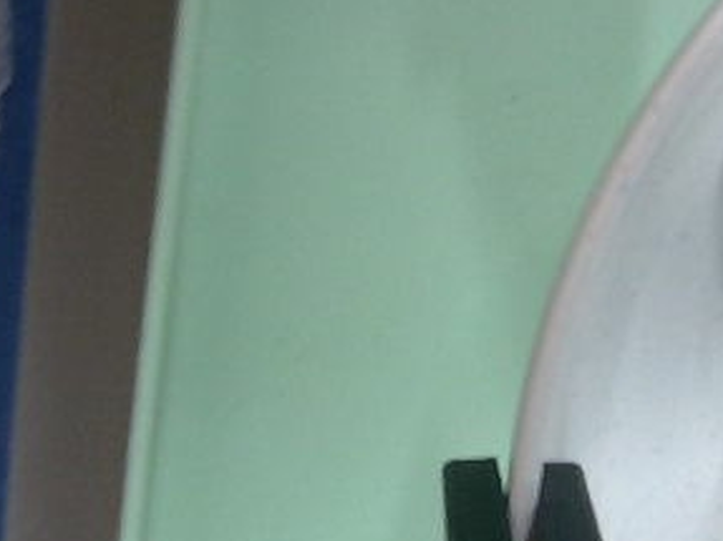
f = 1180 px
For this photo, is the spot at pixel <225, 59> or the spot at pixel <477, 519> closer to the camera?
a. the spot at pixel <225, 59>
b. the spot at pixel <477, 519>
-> b
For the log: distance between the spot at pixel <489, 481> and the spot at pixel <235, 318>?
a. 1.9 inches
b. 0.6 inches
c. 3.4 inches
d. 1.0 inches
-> c
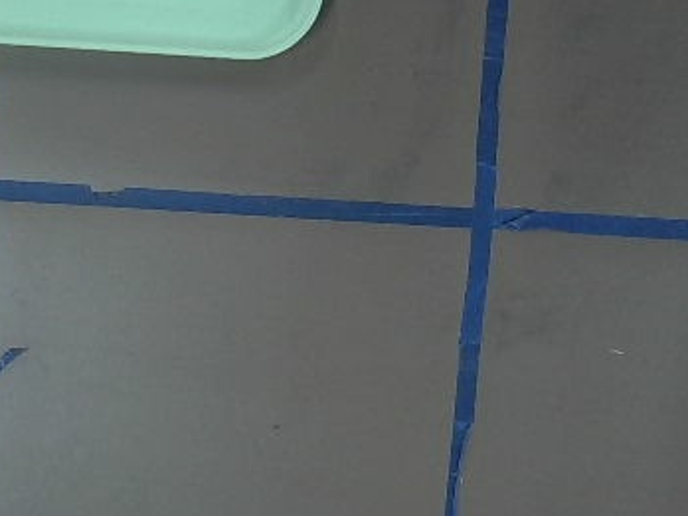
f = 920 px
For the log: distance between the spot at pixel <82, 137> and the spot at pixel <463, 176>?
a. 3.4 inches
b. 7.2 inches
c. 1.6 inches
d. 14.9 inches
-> b
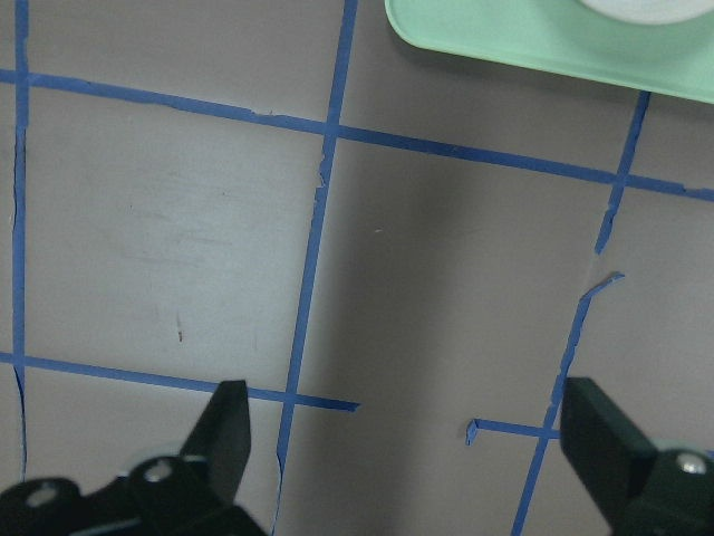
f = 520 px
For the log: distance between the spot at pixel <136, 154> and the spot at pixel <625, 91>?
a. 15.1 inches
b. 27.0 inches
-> a
